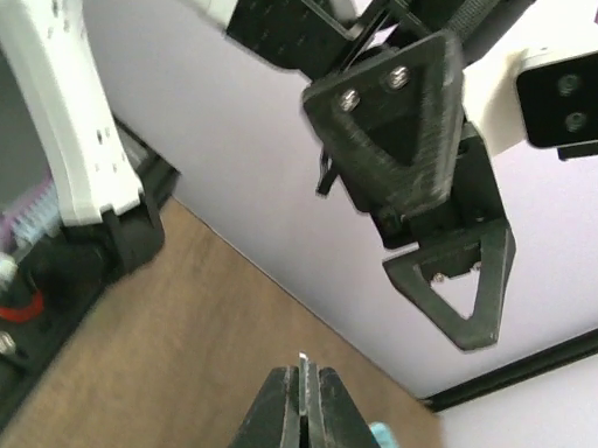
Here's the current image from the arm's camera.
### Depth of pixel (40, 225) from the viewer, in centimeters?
Roughly 51.3 centimeters from the viewpoint.

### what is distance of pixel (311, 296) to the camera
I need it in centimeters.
The camera is 87.7 centimeters from pixel (311, 296).

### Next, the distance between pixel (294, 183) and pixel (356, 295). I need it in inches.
Looks like 10.4 inches.

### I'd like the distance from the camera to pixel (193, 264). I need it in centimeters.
66.3 centimeters, roughly.

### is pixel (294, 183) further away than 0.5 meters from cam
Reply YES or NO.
YES

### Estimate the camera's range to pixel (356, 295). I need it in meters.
Depth: 0.861 meters.

